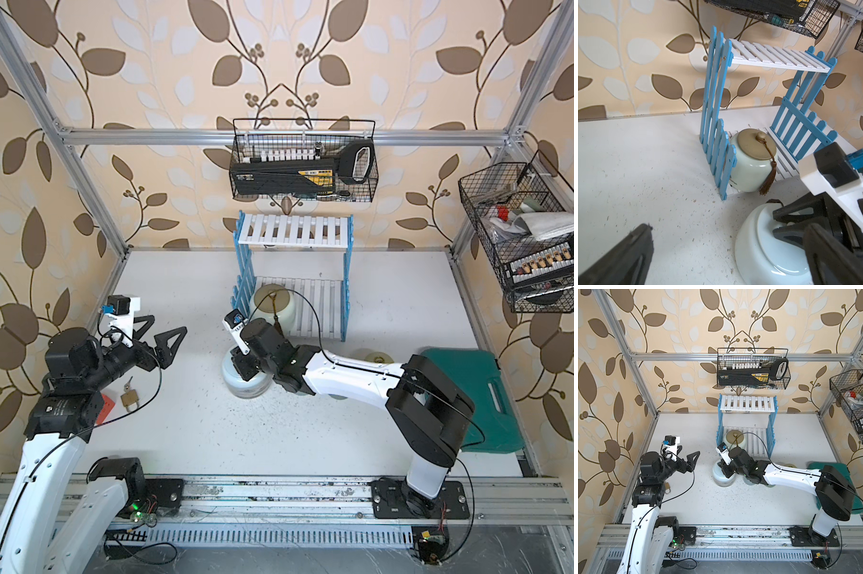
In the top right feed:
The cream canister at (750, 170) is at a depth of 14 inches.
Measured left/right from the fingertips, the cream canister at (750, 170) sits 2 inches to the right.
